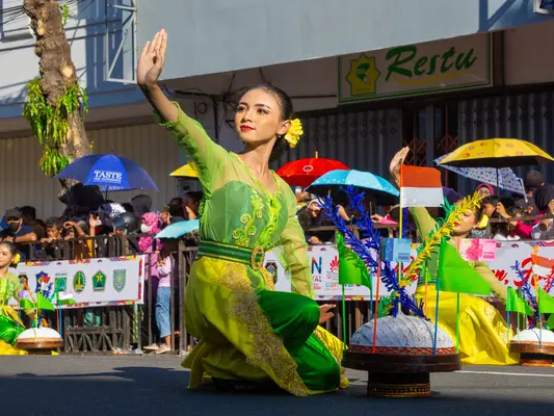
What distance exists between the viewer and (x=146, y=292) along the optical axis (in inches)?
581

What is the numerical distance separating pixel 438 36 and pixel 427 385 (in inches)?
361

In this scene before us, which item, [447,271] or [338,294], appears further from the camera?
[338,294]

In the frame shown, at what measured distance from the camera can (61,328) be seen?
15830mm

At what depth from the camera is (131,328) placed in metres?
15.0

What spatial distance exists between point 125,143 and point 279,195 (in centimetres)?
1614

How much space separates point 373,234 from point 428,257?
0.40m

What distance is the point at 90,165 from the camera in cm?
1654

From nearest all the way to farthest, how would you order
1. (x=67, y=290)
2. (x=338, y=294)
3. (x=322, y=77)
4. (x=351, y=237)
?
(x=351, y=237) → (x=338, y=294) → (x=67, y=290) → (x=322, y=77)

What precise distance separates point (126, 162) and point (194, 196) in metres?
2.62

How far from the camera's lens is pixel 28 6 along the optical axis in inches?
749

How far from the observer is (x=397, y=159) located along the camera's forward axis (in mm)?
7478

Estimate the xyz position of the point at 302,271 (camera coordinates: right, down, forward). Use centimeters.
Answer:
(15, 38, 752)

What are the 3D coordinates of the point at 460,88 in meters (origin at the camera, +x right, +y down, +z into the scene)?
(2.42, -1.56, 16.77)

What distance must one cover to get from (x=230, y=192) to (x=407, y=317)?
117cm

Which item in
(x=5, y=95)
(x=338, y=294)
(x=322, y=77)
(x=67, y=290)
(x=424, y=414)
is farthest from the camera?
(x=5, y=95)

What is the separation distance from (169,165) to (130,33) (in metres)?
3.36

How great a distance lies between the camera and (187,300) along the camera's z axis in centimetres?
712

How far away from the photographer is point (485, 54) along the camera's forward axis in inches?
648

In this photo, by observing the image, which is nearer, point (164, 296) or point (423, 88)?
point (164, 296)

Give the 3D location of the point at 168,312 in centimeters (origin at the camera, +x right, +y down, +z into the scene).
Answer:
(-120, 116, 1416)

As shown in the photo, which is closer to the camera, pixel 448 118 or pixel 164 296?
pixel 164 296

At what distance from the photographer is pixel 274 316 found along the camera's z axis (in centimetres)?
682
